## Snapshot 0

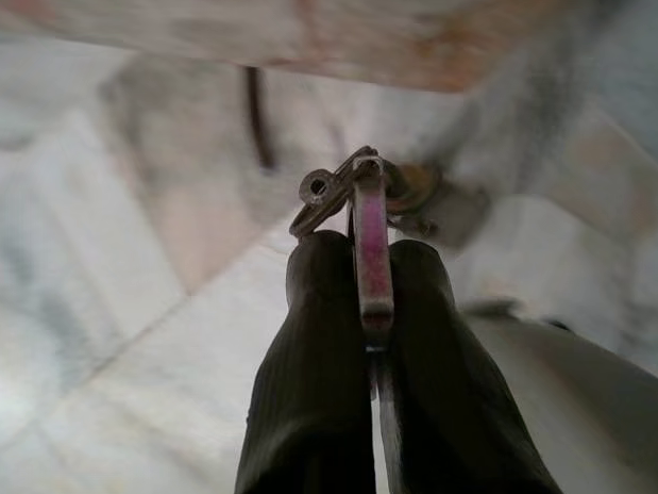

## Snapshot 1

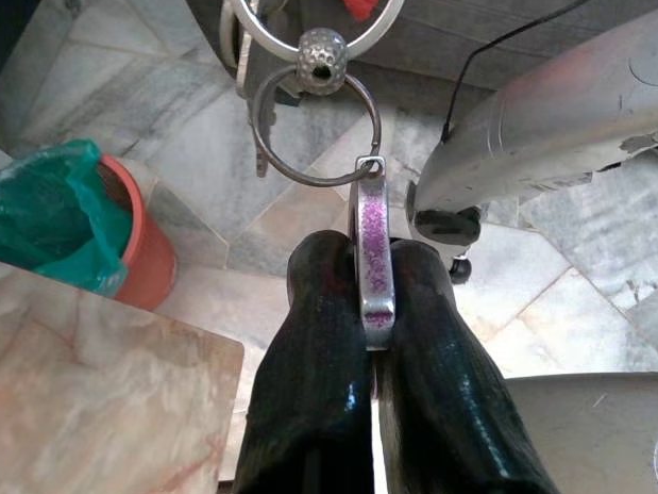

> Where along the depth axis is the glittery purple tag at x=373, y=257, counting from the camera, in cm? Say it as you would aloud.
eight centimetres
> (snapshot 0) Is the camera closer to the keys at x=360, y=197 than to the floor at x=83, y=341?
yep
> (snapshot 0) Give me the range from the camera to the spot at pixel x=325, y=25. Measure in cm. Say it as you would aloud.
twenty-nine centimetres
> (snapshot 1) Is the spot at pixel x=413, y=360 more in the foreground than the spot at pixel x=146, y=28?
yep
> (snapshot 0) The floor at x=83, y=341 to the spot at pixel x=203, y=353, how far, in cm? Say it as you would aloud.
eighteen centimetres
